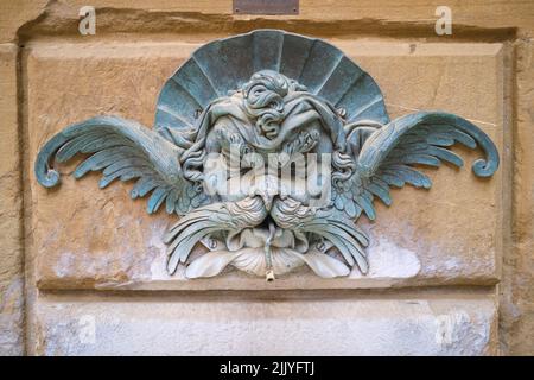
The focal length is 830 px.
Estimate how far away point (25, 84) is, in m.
1.86
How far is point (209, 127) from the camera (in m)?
1.78
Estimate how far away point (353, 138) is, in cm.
181.1
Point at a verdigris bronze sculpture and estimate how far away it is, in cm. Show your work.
Location: (267, 154)
Edges: (36, 162), (495, 151)
Apparent span = √((495 - 36)² + (162 - 151)²) = 459 px
True span ≈ 99.0 cm
Distance from the camera = focal length · true span / apparent span = 830 · 99.0 / 459 = 179.0 cm
